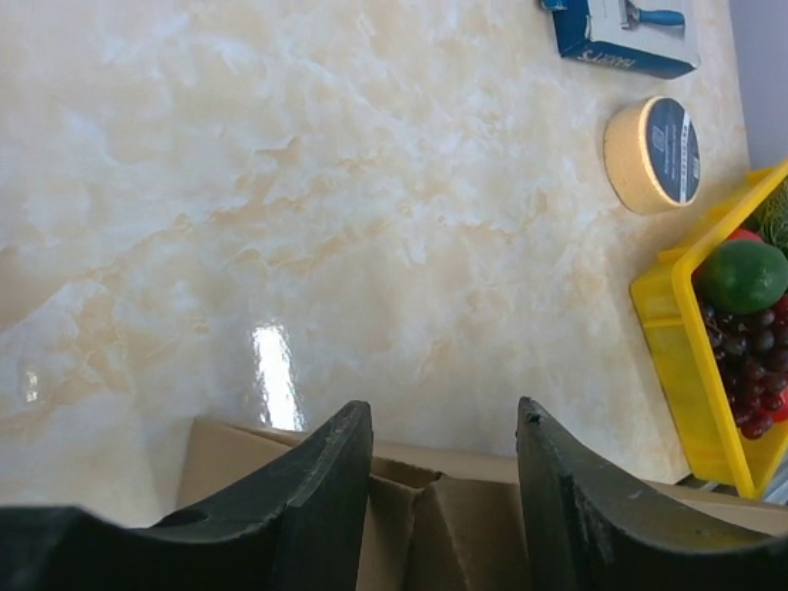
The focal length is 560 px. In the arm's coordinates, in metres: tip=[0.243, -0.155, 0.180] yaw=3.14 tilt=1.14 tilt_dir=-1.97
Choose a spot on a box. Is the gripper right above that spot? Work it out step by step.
Box: at (597, 32)
Going straight down, the gripper lands at: (232, 413)
Error right in the picture ≈ 0.263 m
Error up in the picture ≈ 0.305 m
Picture right, in the arm's axes = (cos(yaw), sin(yaw)) = (cos(3.14), sin(3.14)) = (-1.000, 0.002)
Picture up, in the arm's axes = (-sin(yaw), cos(yaw)) = (-0.002, -1.000)
Move = error right × picture right + error up × picture up = 0.263 × (-1.000, 0.002) + 0.305 × (-0.002, -1.000) = (-0.264, -0.304) m
Target = tip + move = (0.243, -0.155) + (-0.264, -0.304) = (-0.021, -0.459) m
Distance to move = √((-0.264)² + (-0.304)²) = 0.403 m
Lined up (within 0.02 m)? 0.403 ≥ 0.02, so no
